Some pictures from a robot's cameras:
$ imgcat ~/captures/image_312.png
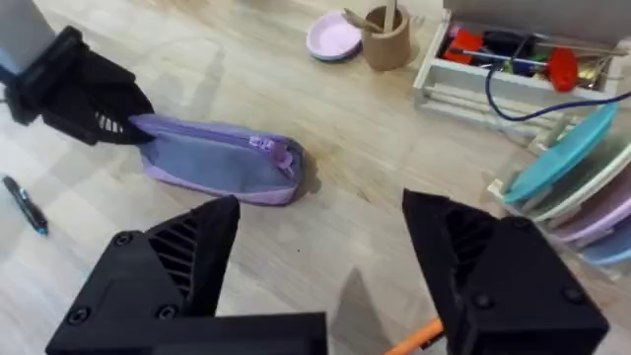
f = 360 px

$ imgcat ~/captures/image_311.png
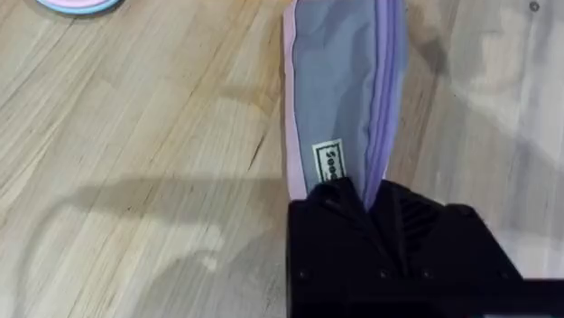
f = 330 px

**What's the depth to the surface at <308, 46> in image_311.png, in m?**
0.231

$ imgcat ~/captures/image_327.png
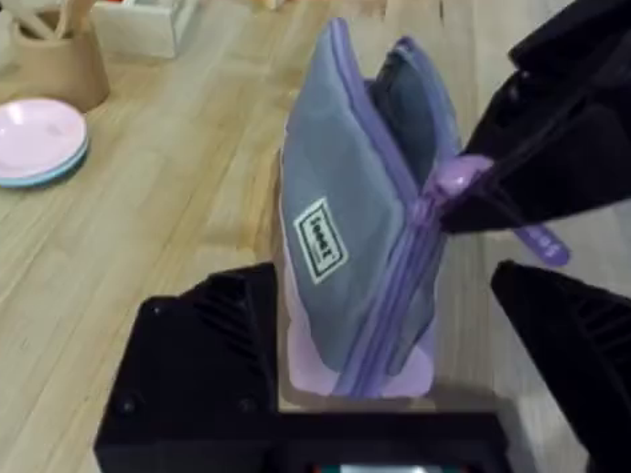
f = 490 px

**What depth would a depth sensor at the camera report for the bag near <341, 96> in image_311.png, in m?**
0.211

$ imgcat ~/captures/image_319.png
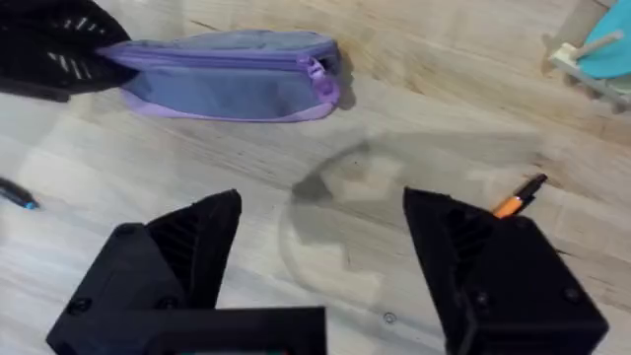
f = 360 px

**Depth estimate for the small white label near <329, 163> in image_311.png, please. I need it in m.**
0.211

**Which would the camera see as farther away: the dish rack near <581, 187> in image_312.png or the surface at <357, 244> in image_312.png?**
surface at <357, 244> in image_312.png

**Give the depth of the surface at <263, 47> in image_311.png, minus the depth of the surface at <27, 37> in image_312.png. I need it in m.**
-0.056

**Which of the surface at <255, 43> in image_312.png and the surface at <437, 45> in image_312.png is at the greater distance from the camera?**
surface at <255, 43> in image_312.png

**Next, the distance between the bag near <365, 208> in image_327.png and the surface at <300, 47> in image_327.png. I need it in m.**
0.306

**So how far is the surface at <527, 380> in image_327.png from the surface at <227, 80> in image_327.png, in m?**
0.318

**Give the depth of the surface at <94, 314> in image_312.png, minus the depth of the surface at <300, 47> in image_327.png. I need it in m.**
-0.352

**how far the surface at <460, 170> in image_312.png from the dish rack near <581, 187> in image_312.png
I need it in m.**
0.139

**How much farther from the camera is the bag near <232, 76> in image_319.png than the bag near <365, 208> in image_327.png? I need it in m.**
0.077

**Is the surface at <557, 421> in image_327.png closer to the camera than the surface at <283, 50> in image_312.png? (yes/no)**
yes

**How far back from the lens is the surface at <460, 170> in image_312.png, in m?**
0.391

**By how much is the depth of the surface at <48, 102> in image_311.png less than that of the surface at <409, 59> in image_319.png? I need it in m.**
0.116

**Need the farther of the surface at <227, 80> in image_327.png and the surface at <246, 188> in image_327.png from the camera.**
surface at <227, 80> in image_327.png

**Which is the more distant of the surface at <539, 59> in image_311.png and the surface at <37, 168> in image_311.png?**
surface at <539, 59> in image_311.png

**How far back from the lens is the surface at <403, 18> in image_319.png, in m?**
0.355

